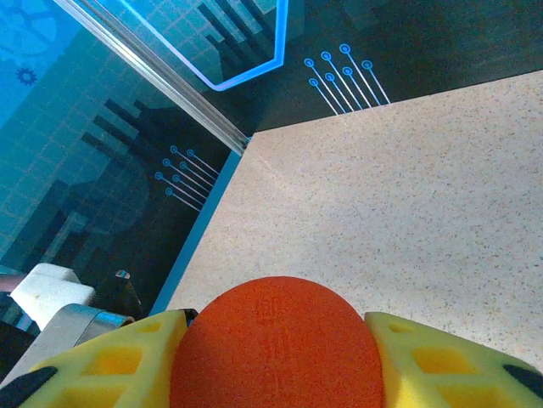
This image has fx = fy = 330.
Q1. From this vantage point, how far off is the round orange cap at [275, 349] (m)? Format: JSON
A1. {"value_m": 0.068}

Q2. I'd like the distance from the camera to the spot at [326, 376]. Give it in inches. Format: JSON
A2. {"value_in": 2.5}

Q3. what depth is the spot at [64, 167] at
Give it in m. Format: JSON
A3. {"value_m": 0.632}

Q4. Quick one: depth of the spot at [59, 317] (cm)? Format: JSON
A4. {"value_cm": 10.2}

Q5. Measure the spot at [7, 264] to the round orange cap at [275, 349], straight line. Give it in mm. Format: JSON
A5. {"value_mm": 693}

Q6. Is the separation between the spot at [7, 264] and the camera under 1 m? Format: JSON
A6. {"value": true}

